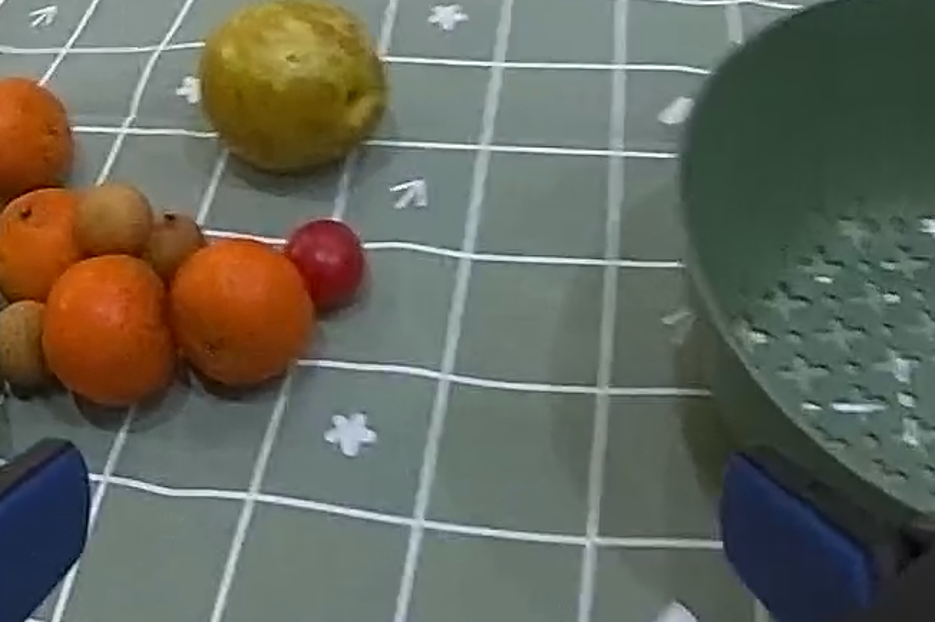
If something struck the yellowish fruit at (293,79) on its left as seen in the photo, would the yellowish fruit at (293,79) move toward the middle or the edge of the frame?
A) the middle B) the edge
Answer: A)
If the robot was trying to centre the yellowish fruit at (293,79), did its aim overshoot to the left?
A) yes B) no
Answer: B)
